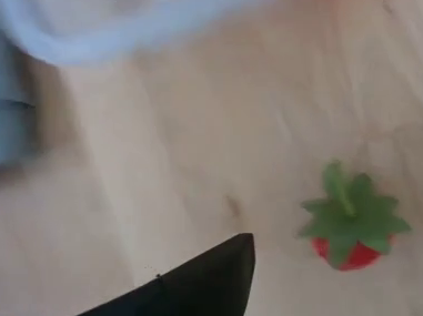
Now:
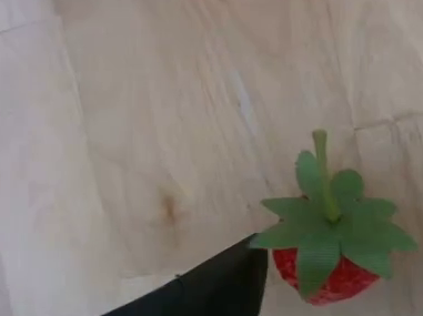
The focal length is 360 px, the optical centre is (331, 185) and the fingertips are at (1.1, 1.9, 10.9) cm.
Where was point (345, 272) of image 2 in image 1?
[361, 252]
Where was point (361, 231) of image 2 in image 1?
[371, 222]
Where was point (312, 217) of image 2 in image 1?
[336, 216]
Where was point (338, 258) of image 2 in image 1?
[355, 244]
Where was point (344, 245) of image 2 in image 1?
[360, 234]
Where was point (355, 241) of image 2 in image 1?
[367, 230]
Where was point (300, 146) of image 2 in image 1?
[326, 155]
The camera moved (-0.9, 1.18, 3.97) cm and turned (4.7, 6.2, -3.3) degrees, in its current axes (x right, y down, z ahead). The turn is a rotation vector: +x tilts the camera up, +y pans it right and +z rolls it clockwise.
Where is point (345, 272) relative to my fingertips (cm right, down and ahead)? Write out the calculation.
In image 1: (361, 252)
Lens distortion: small
Corrected for the turn = (361, 252) rotated by (-4.7, -6.2, 3.3) degrees = (317, 283)
Shift in x = 317 - 345 = -28 px
Pixels from centre = 317 - 331 = -14 px
Depth = (focal length * move right - pixels from centre * move ahead) / shift = (360 * (-0.9) - (-14) * 3.97) / (-28) = (-324 - (-55.58)) / (-28) = -268.42 / (-28) = 9.6 cm
Right of the camera = (x - centre x) * depth / focal length = (345 - 331) * 9.6 / 360 = 0.4 cm
Down from the camera = (y - centre y) * depth / focal length = (272 - 185) * 9.6 / 360 = 2.3 cm
Offset = (right, down, depth) - fingertips = (0.4, 2.3, 9.6) - (1.1, 1.9, 10.9) = (-0.7, 0.4, -1.3) cm
Between the fingers? yes
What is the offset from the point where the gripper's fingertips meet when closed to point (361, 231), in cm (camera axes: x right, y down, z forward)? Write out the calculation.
In image 1: (371, 222)
Lens distortion: small
Corrected for the turn = (371, 222) rotated by (-4.7, -6.2, 3.3) degrees = (329, 253)
Shift in x = 329 - 361 = -32 px
Pixels from centre = 329 - 331 = -2 px
Depth = (focal length * move right - pixels from centre * move ahead) / shift = (360 * (-0.9) - (-2) * 3.97) / (-32) = (-324 - (-7.94)) / (-32) = -316.06 / (-32) = 9.9 cm
Right of the camera = (x - centre x) * depth / focal length = (361 - 331) * 9.9 / 360 = 0.8 cm
Down from the camera = (y - centre y) * depth / focal length = (231 - 185) * 9.9 / 360 = 1.3 cm
Offset = (right, down, depth) - fingertips = (0.8, 1.3, 9.9) - (1.1, 1.9, 10.9) = (-0.3, -0.6, -1.0) cm
Between the fingers? yes
